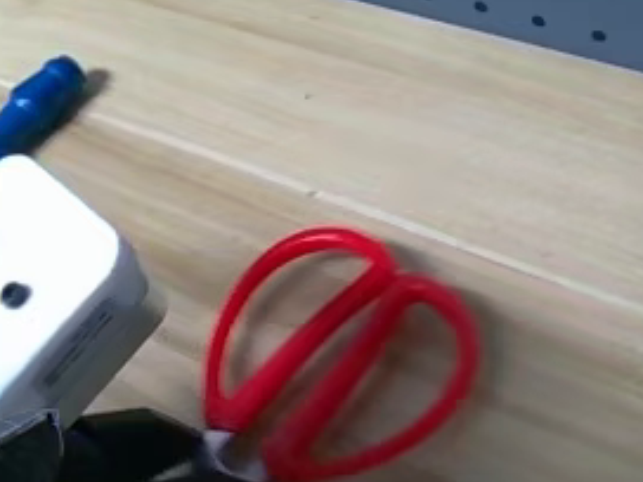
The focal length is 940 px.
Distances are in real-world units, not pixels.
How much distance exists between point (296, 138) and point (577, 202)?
11.2 centimetres

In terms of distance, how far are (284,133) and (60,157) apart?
98mm

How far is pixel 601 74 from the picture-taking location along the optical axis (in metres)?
0.371

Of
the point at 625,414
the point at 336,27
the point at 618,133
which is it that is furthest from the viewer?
the point at 336,27

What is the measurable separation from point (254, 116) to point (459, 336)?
0.461 feet

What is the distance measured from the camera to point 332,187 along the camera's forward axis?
35.4 centimetres

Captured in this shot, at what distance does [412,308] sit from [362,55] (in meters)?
0.133

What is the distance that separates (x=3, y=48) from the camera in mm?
445

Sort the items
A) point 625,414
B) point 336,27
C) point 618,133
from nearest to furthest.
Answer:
point 625,414
point 618,133
point 336,27

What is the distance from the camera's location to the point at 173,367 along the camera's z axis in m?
0.318

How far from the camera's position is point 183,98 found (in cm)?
40.1

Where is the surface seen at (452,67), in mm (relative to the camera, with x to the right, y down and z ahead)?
(53, -69, 388)

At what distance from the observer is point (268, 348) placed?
1.033ft

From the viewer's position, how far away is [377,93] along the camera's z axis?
0.382 meters

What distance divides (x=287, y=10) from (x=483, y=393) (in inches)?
8.52

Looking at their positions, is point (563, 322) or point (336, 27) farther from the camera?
point (336, 27)

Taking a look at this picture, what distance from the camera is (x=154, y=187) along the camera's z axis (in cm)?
37.1

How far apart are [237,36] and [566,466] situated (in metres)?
0.244

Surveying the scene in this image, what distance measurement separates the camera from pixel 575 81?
370 millimetres

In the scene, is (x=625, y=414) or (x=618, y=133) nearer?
(x=625, y=414)

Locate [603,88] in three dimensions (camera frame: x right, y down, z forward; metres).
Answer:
(0.107, -0.057, 0.365)

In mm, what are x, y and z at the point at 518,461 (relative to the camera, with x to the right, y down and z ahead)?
(59, 66, 273)
